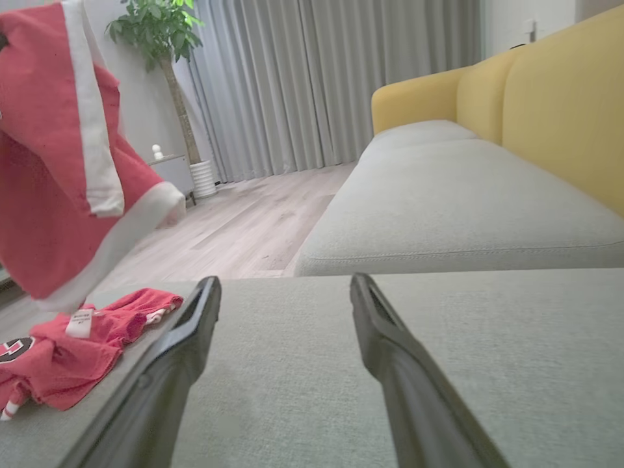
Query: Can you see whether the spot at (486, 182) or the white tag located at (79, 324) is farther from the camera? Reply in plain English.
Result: The spot at (486, 182) sits farther back.
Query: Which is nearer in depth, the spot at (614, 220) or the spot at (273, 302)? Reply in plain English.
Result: I'd say the spot at (273, 302).
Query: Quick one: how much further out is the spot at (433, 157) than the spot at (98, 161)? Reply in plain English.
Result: Estimated 0.899 m.
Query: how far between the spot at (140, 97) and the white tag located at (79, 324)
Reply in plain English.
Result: That's roughly 3.216 m.
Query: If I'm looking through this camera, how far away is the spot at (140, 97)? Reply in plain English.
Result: 2.923 m.
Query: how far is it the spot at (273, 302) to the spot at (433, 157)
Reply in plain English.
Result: That's roughly 0.904 m.
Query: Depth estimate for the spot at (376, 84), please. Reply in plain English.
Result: Its depth is about 3.337 m.
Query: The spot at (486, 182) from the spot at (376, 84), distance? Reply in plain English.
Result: 2.933 m or so.
